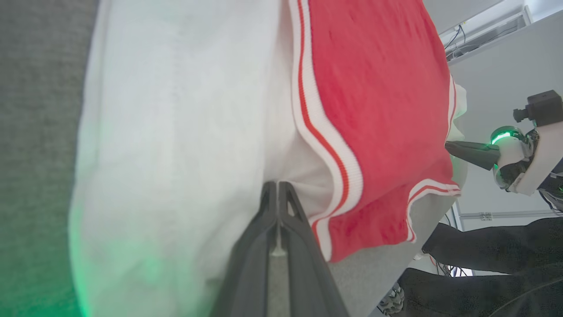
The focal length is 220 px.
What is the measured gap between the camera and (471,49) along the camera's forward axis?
1216 millimetres

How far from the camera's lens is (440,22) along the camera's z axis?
95.3 centimetres

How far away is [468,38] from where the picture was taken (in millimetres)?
1157

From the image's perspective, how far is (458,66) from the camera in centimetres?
131.7

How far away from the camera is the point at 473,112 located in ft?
4.045

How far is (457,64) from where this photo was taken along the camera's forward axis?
1318mm

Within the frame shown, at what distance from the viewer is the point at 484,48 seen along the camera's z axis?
3.985 feet
